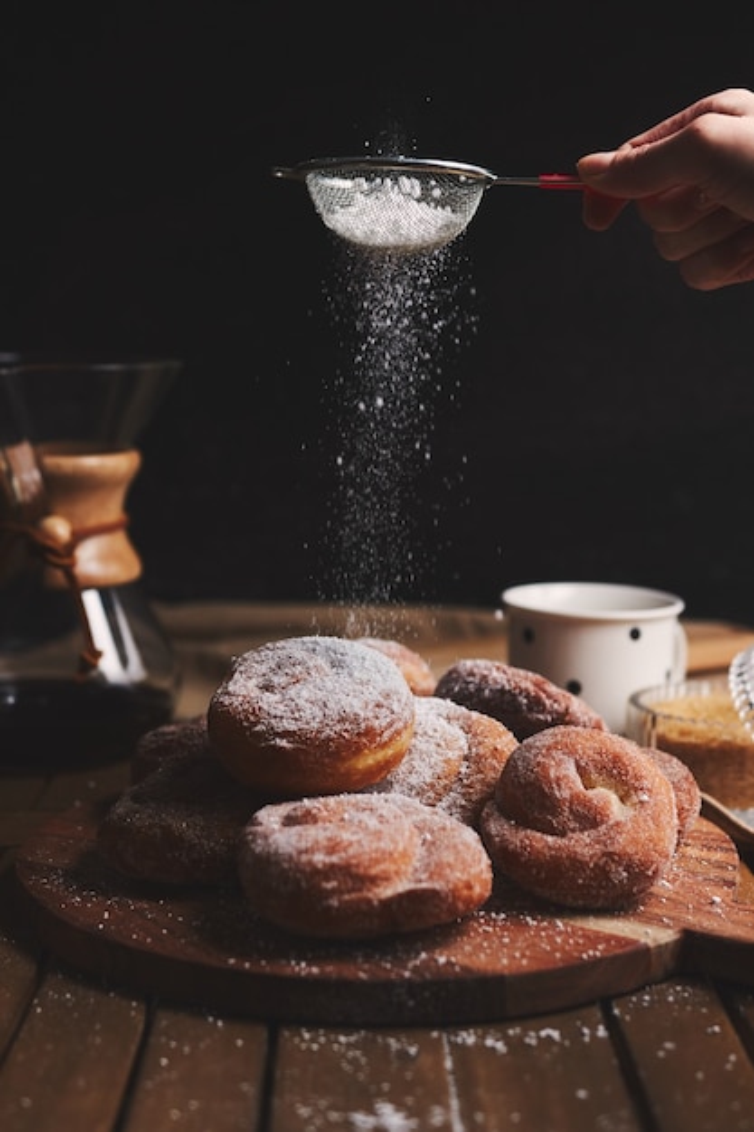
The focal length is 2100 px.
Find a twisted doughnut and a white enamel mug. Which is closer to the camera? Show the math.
Twisted doughnut: at (581, 818), depth ≈ 75.9 cm
White enamel mug: at (597, 639), depth ≈ 99.6 cm
Comparison: 75.9 < 99.6
Closer to the camera: twisted doughnut
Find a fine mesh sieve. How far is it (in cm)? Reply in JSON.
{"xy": [400, 198], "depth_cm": 89.1}
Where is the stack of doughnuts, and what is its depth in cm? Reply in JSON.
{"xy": [396, 792], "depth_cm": 78.6}
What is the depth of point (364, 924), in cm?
71.7
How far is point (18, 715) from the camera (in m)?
1.011
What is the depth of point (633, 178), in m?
0.845
